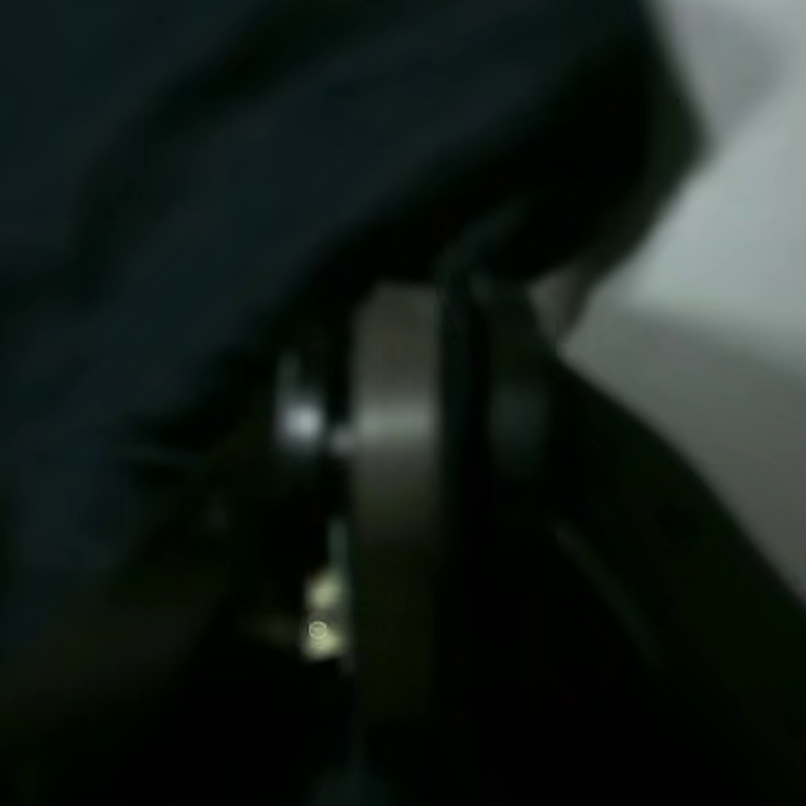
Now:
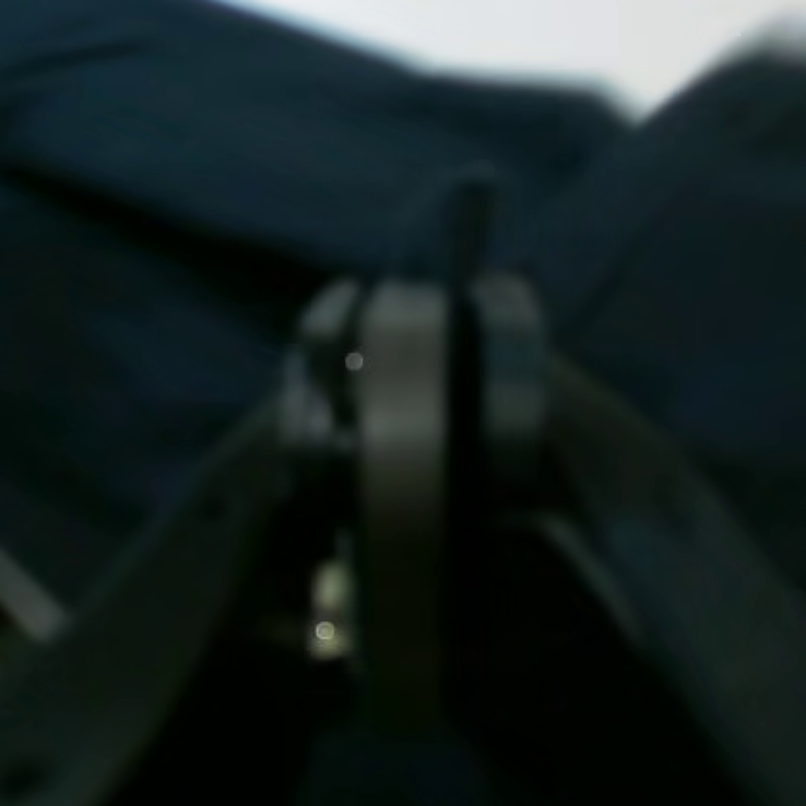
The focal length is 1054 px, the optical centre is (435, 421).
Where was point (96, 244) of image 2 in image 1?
out of view
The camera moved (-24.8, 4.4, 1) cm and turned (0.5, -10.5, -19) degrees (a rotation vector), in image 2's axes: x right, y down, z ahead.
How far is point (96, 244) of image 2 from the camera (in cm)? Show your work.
Same point in image 1: out of view, so can't triangulate
Depth by eye ≈ 32.0 cm
